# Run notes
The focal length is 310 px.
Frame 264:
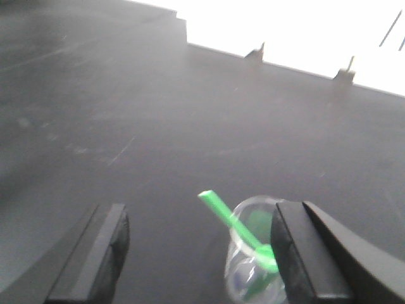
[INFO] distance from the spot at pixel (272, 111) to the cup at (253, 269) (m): 0.264
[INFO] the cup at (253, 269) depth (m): 0.222
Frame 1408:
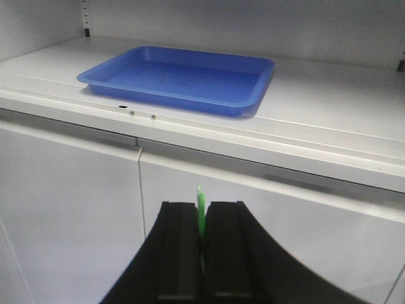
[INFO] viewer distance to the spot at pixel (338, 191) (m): 0.427
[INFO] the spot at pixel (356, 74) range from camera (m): 0.686
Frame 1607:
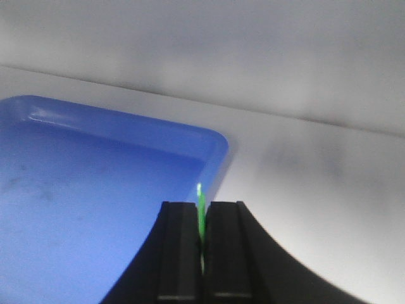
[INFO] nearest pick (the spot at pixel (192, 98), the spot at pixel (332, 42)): spot at pixel (332, 42)
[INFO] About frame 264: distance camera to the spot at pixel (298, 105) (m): 0.458
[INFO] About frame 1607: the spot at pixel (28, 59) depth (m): 0.624
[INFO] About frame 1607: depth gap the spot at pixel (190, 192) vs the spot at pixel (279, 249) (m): 0.234
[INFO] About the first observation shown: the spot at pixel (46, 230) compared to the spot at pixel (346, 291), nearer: spot at pixel (346, 291)
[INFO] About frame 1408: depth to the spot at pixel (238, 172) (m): 0.469
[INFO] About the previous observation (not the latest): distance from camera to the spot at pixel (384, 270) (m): 0.434
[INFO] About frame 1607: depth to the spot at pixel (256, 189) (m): 0.329
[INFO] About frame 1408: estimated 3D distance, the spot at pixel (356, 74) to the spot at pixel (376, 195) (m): 0.369
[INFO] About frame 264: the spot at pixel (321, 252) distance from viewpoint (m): 0.085
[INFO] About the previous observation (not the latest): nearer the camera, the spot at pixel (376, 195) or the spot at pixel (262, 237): spot at pixel (262, 237)
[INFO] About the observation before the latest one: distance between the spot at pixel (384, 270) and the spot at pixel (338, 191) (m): 0.130
